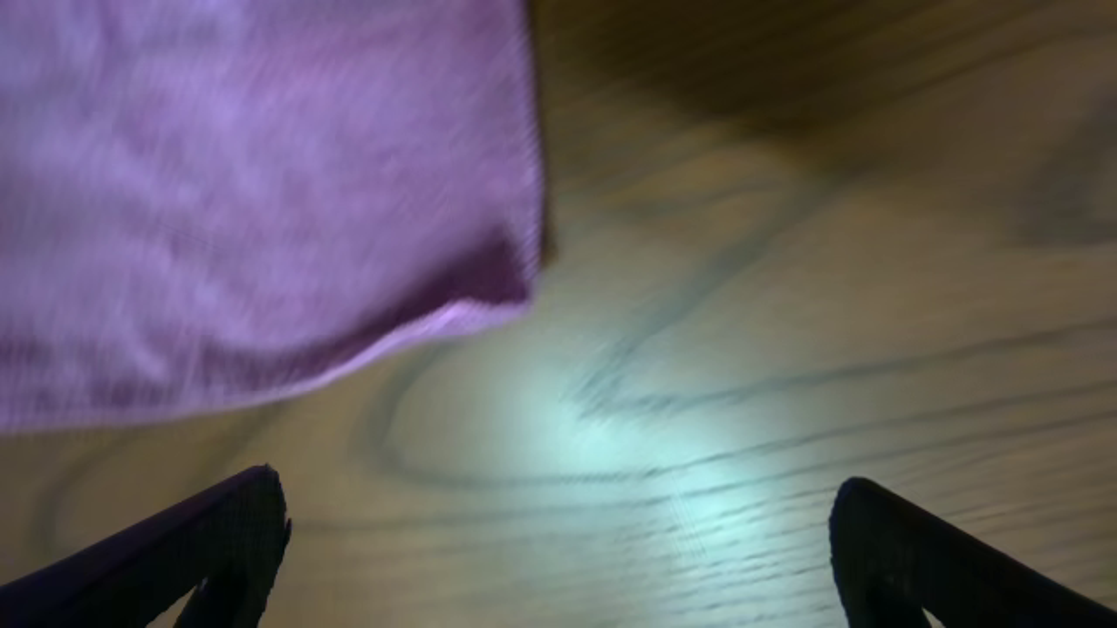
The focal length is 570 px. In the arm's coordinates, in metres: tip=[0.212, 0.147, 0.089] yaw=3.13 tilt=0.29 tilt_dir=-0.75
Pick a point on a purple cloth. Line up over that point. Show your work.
Purple cloth: at (273, 206)
Spot straight below the gripper: (620, 347)
Offset right in the picture ≈ -0.131 m
Offset up in the picture ≈ 0.045 m
Picture right, in the arm's axes = (cos(yaw), sin(yaw)) = (cos(3.13), sin(3.13)) = (-1.000, 0.012)
Picture up, in the arm's axes = (-sin(yaw), cos(yaw)) = (-0.012, -1.000)
Move = offset right · picture right + offset up · picture up = -0.131 · (-1.000, 0.012) + 0.045 · (-0.012, -1.000) = (0.130, -0.047) m
Goal = tip + move = (0.212, 0.147) + (0.130, -0.047) = (0.342, 0.100) m
Length of the move = √(0.130² + (-0.047)²) = 0.138 m
Lined up before moving (within 0.02 m)? 0.138 ≥ 0.02, so no
